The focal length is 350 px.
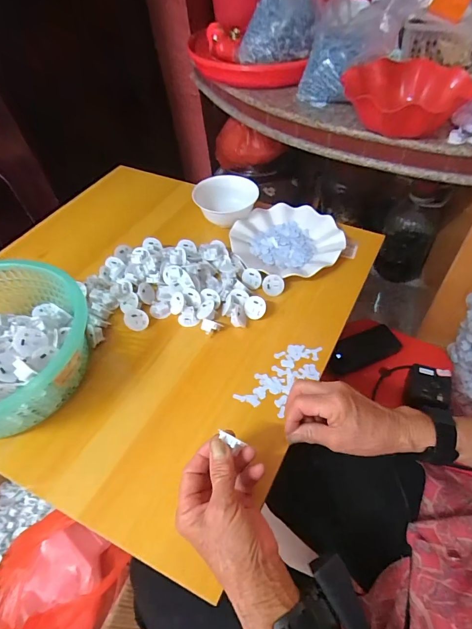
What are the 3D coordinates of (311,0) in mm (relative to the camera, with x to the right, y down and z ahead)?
(158, -612, 773)

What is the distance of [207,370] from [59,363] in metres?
0.17

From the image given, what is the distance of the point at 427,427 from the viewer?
1.088 ft

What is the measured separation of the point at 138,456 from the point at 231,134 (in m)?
0.97

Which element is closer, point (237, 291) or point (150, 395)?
point (150, 395)

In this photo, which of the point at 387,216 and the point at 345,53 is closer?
the point at 345,53

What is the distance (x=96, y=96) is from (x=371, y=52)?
876 mm

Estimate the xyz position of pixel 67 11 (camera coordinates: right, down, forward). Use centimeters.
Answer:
(-38.6, -70.0, 97.4)

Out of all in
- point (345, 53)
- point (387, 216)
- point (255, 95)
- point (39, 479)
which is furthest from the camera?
point (387, 216)

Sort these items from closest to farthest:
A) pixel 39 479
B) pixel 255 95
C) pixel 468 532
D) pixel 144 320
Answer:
pixel 468 532 < pixel 39 479 < pixel 144 320 < pixel 255 95

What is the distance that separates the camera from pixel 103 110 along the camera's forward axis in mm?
1271

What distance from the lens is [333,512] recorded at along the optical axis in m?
0.49

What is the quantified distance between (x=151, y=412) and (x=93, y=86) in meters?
1.14

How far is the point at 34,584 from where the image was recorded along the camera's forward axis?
2.058 ft

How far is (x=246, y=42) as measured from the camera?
0.81 metres

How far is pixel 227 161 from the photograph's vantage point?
1.17 metres

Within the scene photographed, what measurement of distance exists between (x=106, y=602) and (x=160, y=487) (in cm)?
42.6

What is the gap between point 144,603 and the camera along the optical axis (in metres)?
0.38

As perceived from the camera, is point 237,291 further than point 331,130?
No

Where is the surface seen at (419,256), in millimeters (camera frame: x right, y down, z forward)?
(582, -173, 1082)

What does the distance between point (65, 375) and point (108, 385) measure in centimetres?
5.9

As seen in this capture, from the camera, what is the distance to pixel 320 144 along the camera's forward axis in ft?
2.50

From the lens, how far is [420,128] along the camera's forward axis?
618mm
